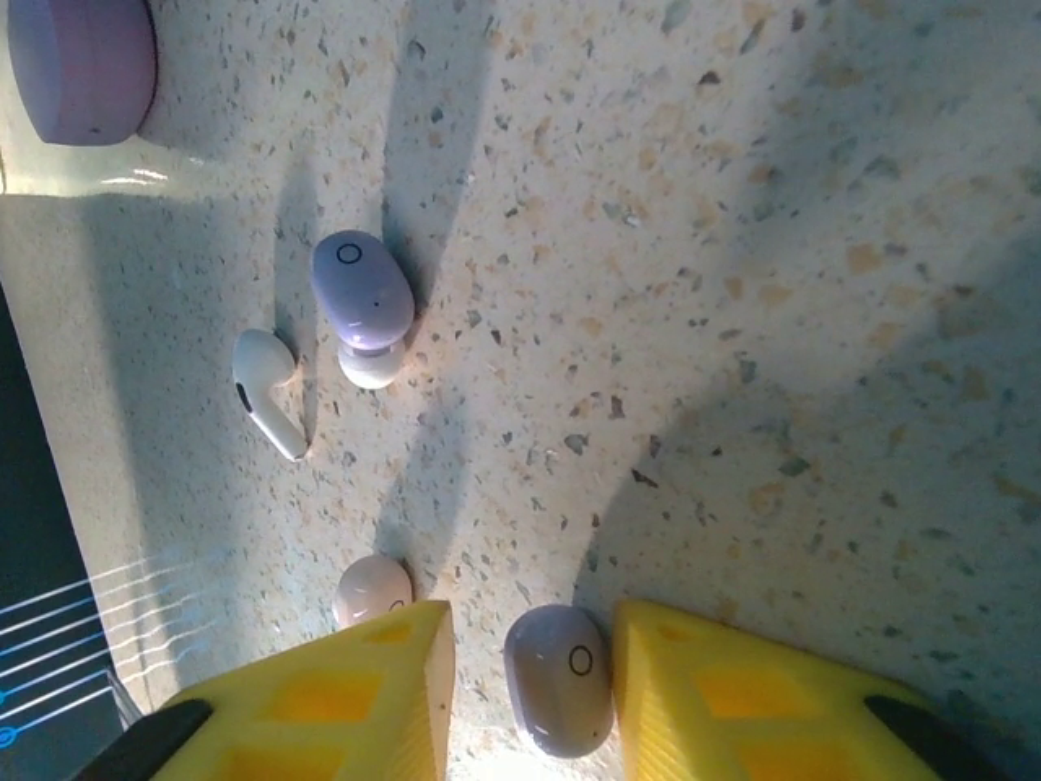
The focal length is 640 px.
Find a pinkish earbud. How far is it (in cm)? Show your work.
Pixel: (374, 589)
Opposite edges: (334, 599), (407, 573)
Size in the image = sqrt((407 - 334)^2 + (599 - 573)^2) = 77 px
True size ≈ 1.6 cm
Depth = focal length * true size / size in the image = 640 * 1.6 / 77 = 13.3 cm
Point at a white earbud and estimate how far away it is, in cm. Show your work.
Pixel: (265, 391)
Opposite edges: (258, 329), (275, 447)
Size in the image = sqrt((275 - 258)^2 + (447 - 329)^2) = 119 px
True size ≈ 2.8 cm
Depth = focal length * true size / size in the image = 640 * 2.8 / 119 = 15.1 cm
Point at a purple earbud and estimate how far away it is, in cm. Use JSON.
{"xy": [558, 680], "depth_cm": 9.2}
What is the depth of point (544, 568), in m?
0.104
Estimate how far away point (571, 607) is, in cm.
9.8
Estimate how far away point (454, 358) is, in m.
0.109
